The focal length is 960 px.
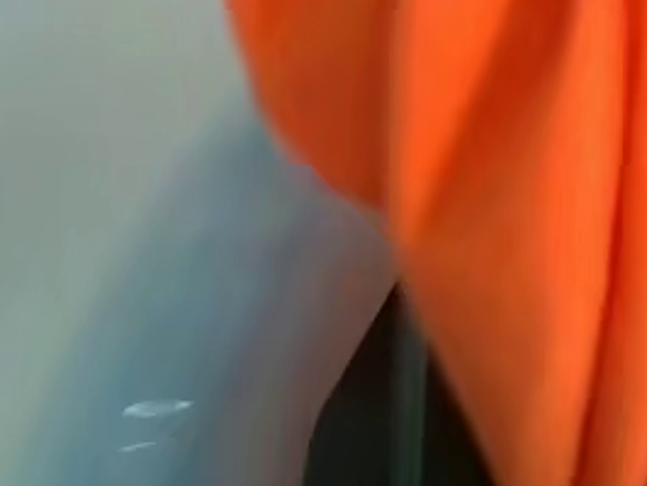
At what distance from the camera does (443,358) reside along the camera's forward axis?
64 mm

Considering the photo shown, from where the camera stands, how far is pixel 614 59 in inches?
2.19

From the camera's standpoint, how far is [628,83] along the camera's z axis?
0.185ft

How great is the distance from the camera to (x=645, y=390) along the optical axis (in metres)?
0.058

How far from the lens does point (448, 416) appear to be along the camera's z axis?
62mm
